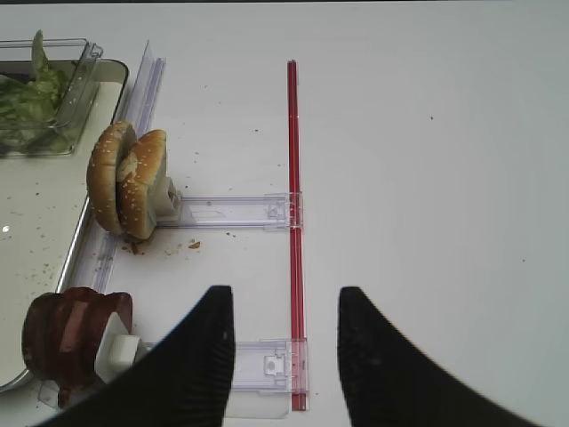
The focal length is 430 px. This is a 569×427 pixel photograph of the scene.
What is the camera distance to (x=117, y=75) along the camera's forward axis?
0.485 meters

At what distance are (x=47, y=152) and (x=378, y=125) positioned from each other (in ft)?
1.102

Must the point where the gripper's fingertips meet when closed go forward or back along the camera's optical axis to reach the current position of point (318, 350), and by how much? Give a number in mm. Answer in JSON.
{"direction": "back", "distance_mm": 39}

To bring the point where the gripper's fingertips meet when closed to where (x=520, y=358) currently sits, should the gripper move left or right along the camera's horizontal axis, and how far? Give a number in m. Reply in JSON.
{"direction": "right", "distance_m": 0.171}

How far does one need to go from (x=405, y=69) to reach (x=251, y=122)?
0.195 meters

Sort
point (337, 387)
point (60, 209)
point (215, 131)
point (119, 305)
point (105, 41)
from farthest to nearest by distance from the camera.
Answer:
point (105, 41) > point (215, 131) > point (60, 209) > point (119, 305) > point (337, 387)

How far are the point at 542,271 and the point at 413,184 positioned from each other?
0.127 meters

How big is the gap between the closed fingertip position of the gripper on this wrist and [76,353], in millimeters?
196

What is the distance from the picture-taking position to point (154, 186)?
33.3 centimetres

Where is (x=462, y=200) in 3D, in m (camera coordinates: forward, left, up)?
(0.400, -0.161, 0.000)

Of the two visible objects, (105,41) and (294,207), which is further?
(105,41)

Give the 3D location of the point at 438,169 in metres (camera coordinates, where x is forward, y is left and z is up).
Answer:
(0.422, -0.147, 0.030)

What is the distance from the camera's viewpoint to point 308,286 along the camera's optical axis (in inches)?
13.25

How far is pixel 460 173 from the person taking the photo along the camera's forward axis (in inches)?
16.47

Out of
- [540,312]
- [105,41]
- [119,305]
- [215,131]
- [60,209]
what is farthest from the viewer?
[105,41]

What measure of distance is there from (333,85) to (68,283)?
0.334 metres

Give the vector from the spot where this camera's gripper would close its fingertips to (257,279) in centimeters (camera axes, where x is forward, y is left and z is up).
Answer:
(23.6, 2.4, -4.1)

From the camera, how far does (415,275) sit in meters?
0.357

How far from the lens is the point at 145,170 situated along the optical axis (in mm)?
324

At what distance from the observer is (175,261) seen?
36.7cm

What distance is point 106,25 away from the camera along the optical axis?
56.6 centimetres

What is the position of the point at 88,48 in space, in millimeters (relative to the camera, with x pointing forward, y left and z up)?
(463, 210, 160)

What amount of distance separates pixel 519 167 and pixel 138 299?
368 mm

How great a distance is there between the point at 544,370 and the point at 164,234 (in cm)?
31.4

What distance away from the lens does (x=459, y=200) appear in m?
0.400

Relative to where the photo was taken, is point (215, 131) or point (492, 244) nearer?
point (492, 244)

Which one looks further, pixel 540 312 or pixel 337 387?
pixel 540 312
